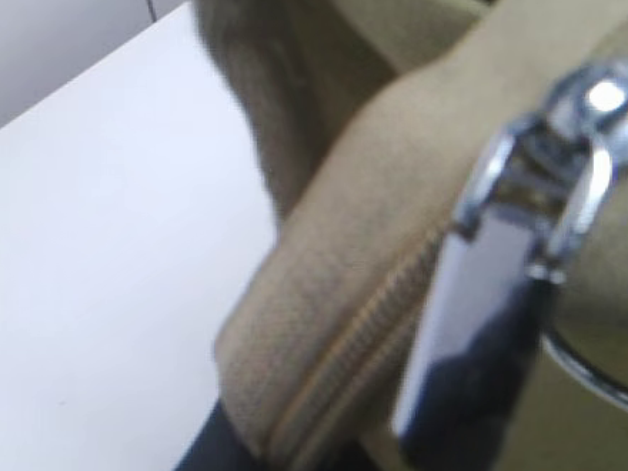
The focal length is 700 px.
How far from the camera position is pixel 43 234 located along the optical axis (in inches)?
13.11

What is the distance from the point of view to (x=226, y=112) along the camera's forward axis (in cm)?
39.1

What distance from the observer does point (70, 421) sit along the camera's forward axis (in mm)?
258

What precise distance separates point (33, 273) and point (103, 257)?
0.108 ft

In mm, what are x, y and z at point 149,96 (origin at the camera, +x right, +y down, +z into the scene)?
(-97, -82, 409)

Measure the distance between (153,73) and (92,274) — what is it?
6.45 inches

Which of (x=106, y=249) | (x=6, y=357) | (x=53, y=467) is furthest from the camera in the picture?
(x=106, y=249)

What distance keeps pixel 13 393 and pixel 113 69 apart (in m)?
0.23

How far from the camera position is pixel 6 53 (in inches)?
17.06

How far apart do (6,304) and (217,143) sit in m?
0.14

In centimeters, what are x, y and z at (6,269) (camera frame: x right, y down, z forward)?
(-14.3, 1.6, 31.8)

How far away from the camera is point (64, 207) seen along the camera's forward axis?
34.5 centimetres

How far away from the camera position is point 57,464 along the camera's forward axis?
9.71 inches

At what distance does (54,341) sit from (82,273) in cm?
3.8

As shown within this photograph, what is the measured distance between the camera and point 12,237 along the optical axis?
0.33 m

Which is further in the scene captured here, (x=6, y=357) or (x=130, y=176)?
(x=130, y=176)

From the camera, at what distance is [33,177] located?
1.197ft

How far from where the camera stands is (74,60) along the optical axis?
1.575 feet

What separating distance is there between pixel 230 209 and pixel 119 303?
0.233 feet

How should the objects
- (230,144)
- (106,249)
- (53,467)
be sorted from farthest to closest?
(230,144) > (106,249) > (53,467)

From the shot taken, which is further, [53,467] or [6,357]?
[6,357]

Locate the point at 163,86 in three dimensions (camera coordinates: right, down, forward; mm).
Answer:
(-90, -89, 415)

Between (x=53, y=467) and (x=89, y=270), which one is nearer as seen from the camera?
(x=53, y=467)
